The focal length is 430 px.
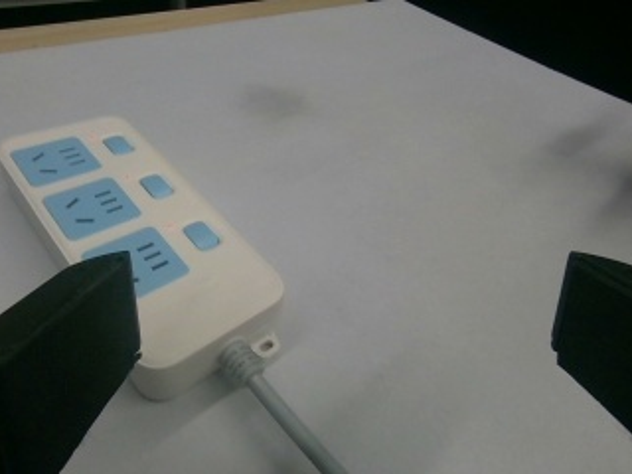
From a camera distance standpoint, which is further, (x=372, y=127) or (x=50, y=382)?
(x=372, y=127)

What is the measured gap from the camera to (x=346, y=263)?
24.9 centimetres

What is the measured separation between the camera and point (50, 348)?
61 millimetres

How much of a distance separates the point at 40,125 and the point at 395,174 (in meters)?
0.248

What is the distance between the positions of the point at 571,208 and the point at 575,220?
0.014 metres

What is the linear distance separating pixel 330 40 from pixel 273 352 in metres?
0.387

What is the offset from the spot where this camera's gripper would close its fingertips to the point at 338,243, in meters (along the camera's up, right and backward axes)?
(0.003, 0.007, -0.145)

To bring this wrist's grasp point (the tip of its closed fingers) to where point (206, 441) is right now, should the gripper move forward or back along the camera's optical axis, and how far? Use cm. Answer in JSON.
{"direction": "forward", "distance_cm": 5.4}

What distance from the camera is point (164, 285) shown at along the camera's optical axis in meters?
0.182

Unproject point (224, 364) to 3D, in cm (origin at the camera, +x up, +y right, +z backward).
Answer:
(-5.3, -3.8, -17.6)

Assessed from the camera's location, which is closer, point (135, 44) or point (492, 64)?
point (135, 44)

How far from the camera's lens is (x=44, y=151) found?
0.220m

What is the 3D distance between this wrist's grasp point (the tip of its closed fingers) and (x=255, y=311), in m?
0.081

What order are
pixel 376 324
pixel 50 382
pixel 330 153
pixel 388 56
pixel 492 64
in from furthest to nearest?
pixel 492 64 → pixel 388 56 → pixel 330 153 → pixel 376 324 → pixel 50 382

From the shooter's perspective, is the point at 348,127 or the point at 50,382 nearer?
the point at 50,382

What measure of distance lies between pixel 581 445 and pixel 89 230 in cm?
24.4

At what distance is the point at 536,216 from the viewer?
31.6 cm

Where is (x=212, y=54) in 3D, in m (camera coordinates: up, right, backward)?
(0.171, -0.097, -0.399)

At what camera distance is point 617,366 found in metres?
0.073

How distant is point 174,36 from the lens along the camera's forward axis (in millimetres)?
409

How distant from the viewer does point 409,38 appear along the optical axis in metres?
0.524

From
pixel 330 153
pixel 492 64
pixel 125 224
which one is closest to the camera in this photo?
pixel 125 224

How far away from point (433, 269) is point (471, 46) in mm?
403

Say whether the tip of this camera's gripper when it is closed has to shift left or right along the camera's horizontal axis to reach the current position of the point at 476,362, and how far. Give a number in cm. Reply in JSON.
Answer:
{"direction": "right", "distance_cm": 7.4}

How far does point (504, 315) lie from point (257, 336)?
142 millimetres

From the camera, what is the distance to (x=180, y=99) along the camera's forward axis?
33.5 cm

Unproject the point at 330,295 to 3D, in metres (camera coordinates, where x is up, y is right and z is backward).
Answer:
(-0.031, 0.008, -0.231)
